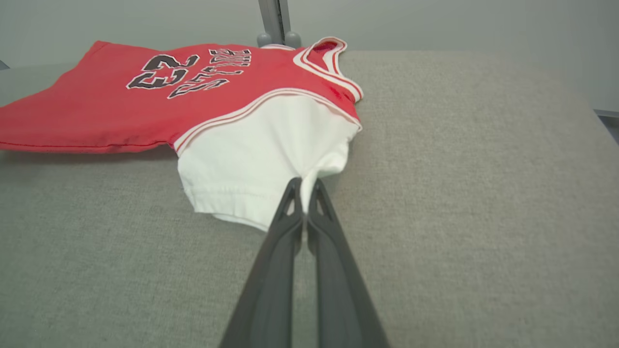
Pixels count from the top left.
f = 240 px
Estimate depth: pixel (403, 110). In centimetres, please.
24

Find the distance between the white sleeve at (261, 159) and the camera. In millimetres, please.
153

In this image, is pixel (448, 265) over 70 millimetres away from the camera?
Yep.

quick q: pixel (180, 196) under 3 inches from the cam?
Nope.

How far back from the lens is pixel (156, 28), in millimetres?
593

